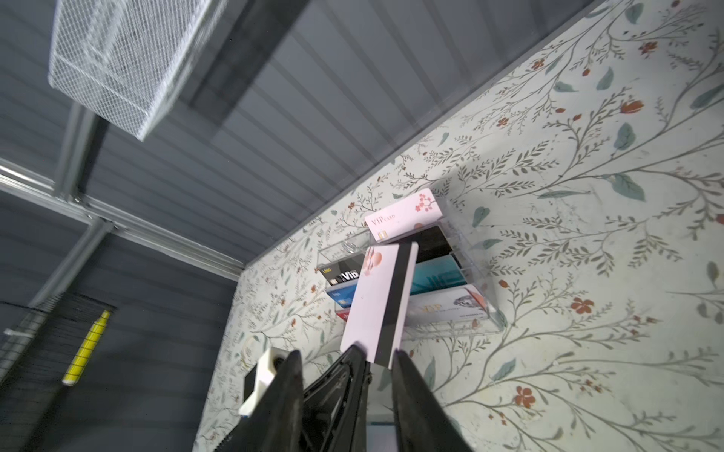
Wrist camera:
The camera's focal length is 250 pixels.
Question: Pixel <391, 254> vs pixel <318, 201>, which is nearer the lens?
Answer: Pixel <391, 254>.

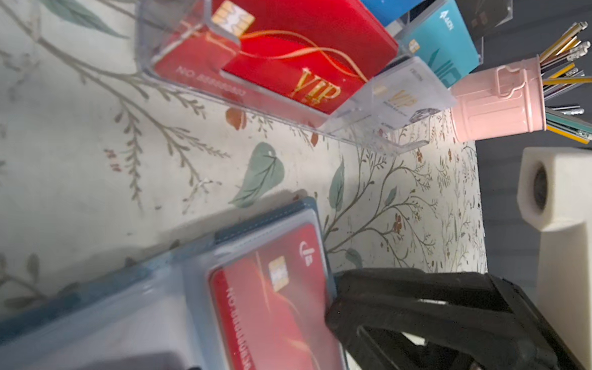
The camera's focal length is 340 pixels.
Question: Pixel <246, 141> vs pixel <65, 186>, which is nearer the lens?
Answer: Pixel <65, 186>.

